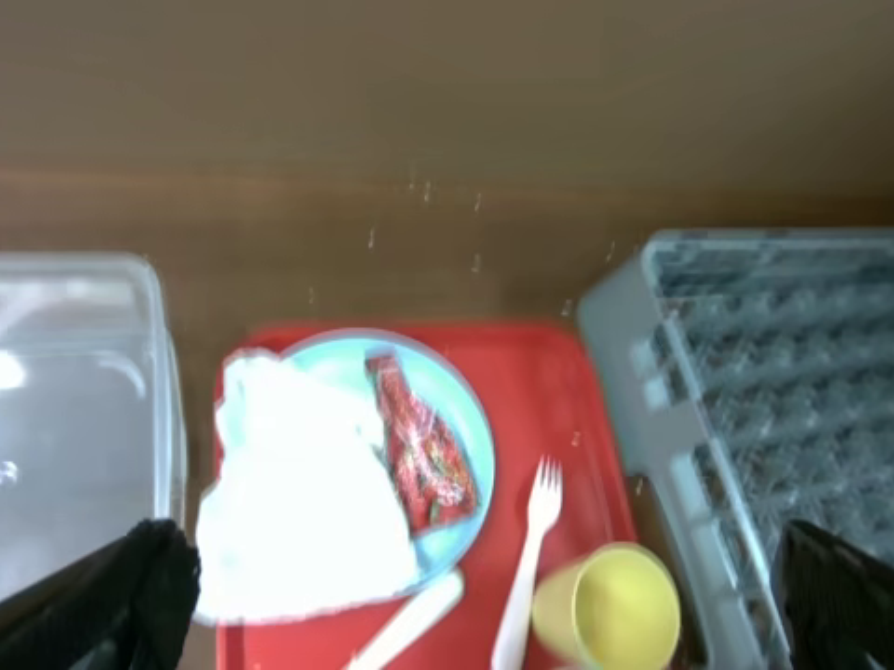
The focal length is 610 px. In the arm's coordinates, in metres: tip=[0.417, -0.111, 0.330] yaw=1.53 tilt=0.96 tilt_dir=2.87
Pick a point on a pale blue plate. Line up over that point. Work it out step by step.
Pale blue plate: pixel (328, 354)
Going straight down, the gripper lands at: (311, 618)
Offset right in the image ≈ -0.013 m (measured parallel to the ground, though from here the point appears right of the landing spot)
Offset up in the image ≈ 0.177 m
Image right, in the arm's axes = (cos(yaw), sin(yaw)) = (cos(1.53), sin(1.53)) = (0.041, 0.999)
Image up, in the arm's axes = (-sin(yaw), cos(yaw)) = (-0.999, 0.041)
Move = offset right × image right + offset up × image up = -0.013 × (0.041, 0.999) + 0.177 × (-0.999, 0.041) = (-0.177, -0.006) m
Target = tip + move = (0.417, -0.111) + (-0.177, -0.006) = (0.240, -0.117) m
Length of the move = √((-0.177)² + (-0.006)²) = 0.177 m
Lined up already (within 0.02 m)? 0.177 ≥ 0.02, so no
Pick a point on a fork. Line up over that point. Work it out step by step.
Fork: pixel (548, 481)
Going straight down, the gripper lands at: (311, 618)
Offset right in the image ≈ 0.167 m
Offset up in the image ≈ 0.102 m
Image right, in the arm's axes = (cos(yaw), sin(yaw)) = (cos(1.53), sin(1.53)) = (0.041, 0.999)
Image up, in the arm's axes = (-sin(yaw), cos(yaw)) = (-0.999, 0.041)
Move = offset right × image right + offset up × image up = 0.167 × (0.041, 0.999) + 0.102 × (-0.999, 0.041) = (-0.095, 0.171) m
Target = tip + move = (0.417, -0.111) + (-0.095, 0.171) = (0.322, 0.060) m
Length of the move = √((-0.095)² + 0.171²) = 0.196 m
Lined up already (within 0.02 m)? 0.196 ≥ 0.02, so no
